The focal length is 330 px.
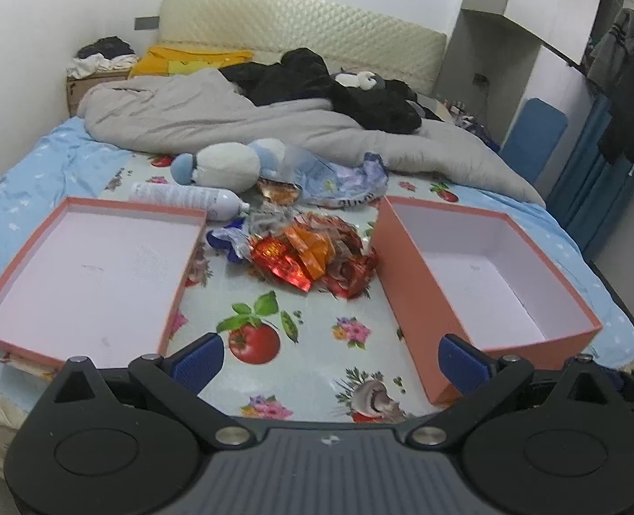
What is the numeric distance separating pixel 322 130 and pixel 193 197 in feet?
1.46

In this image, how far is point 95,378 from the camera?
0.07 m

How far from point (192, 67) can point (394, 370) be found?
67.44 inches

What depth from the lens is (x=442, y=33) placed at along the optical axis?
5.792 ft

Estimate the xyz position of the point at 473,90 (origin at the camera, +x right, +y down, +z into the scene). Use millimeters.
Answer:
(1112, -1208, 1997)

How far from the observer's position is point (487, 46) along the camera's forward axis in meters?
1.77

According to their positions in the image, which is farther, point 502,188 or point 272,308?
point 502,188

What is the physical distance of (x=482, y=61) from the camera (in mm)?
1854

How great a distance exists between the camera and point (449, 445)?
5.5 centimetres

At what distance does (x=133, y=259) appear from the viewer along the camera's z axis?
489mm

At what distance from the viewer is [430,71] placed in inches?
74.52

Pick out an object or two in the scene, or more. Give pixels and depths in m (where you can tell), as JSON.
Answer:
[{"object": "bed", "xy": [30, 167]}, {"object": "fruit-print cloth", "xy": [306, 363], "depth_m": 0.416}, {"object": "shallow lid", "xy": [88, 265], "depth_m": 0.454}]

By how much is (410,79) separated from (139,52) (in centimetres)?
181.3

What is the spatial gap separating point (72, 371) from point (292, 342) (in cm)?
37.5

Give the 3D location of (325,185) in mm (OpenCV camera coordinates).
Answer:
(19, -165, 754)

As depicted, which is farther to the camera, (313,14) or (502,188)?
(313,14)

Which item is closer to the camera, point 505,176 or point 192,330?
point 192,330

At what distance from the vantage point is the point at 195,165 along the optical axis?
0.60m
